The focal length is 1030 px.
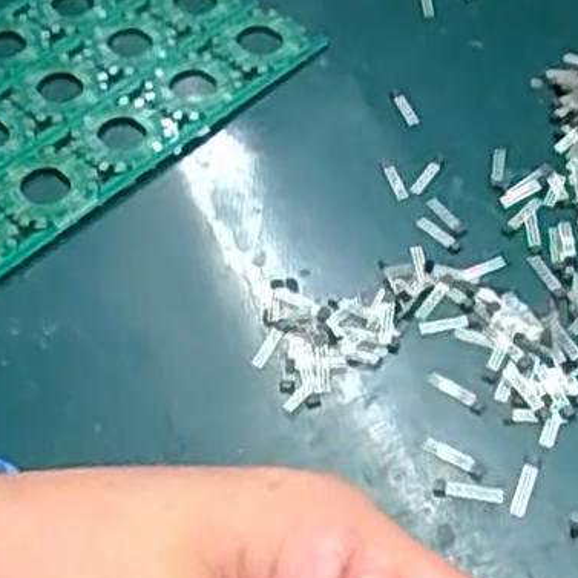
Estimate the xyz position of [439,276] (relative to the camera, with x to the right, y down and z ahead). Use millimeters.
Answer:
(47, -4, 322)

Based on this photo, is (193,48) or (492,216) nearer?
(492,216)

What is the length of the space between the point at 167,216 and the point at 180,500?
0.179 m

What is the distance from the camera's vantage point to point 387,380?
30.3cm

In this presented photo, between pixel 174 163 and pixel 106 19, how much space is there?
9.8 cm

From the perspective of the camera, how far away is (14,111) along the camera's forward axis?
387 millimetres

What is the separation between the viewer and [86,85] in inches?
15.60

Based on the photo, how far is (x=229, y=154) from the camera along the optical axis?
1.197 feet

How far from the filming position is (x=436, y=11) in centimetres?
40.9

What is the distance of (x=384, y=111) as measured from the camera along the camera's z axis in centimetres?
37.5

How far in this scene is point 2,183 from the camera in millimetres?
363

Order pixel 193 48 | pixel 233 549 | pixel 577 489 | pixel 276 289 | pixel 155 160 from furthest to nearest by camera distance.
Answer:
pixel 193 48 > pixel 155 160 > pixel 276 289 > pixel 577 489 > pixel 233 549

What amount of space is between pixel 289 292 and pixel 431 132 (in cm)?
8.6

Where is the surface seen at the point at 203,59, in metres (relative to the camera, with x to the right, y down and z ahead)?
(-0.034, -0.091, 0.400)

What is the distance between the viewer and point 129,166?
365 millimetres

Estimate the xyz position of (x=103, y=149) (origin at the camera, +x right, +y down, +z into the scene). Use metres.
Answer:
(-0.068, -0.051, 0.372)

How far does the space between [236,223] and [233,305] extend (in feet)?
0.115

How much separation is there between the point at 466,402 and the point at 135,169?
0.482 feet

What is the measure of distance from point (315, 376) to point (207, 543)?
5.14 inches

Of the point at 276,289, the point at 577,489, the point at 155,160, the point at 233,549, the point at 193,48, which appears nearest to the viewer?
the point at 233,549

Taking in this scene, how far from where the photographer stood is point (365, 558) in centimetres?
18.2

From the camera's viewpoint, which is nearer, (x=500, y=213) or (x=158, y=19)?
(x=500, y=213)

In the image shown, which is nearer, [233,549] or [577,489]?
[233,549]
